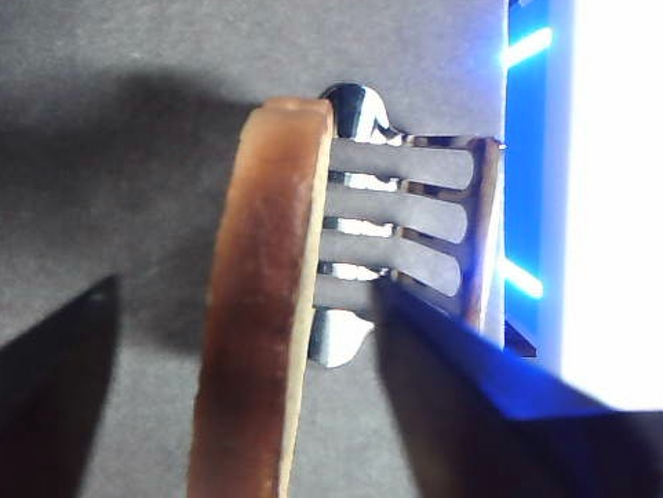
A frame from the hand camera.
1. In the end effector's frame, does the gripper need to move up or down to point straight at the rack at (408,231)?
down
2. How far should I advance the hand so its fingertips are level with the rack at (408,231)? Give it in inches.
5.1 in
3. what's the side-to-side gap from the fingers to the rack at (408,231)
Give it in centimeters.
right 6.7 cm
